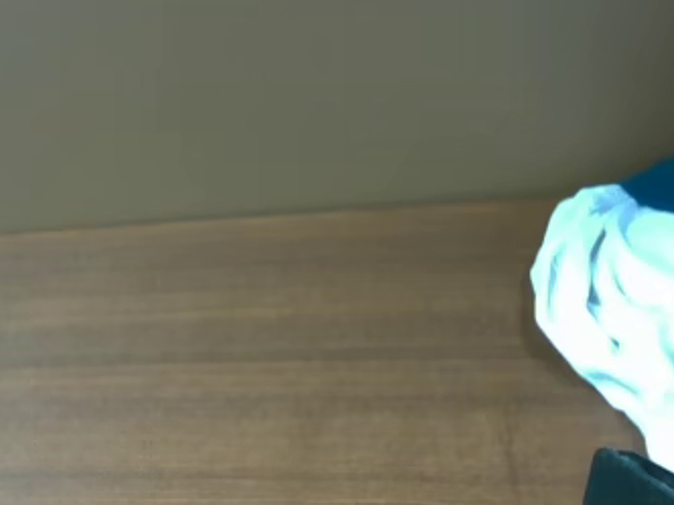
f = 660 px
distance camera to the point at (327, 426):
37.0 cm
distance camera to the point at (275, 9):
53.4 cm
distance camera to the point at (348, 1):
53.1 cm
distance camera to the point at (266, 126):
58.7 cm
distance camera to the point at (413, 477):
33.4 cm
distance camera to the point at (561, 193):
62.1 cm
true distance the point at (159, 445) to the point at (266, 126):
31.5 cm
